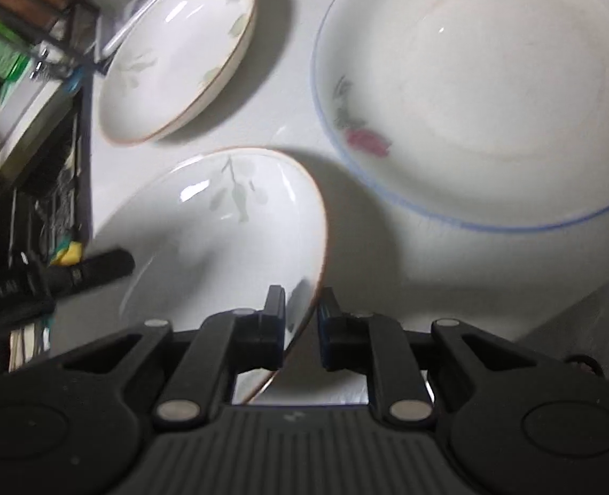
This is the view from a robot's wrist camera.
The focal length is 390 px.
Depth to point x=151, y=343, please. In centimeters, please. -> Somewhere near 7.9 centimeters.
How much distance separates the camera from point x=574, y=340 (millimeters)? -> About 145 millimeters.
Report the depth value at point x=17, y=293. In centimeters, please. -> Close to 14.7 centimeters.
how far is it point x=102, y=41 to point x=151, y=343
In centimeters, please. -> Best guess: 48.1 centimeters.
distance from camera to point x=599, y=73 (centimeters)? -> Around 14.5 centimeters.
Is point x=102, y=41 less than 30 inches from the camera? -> yep
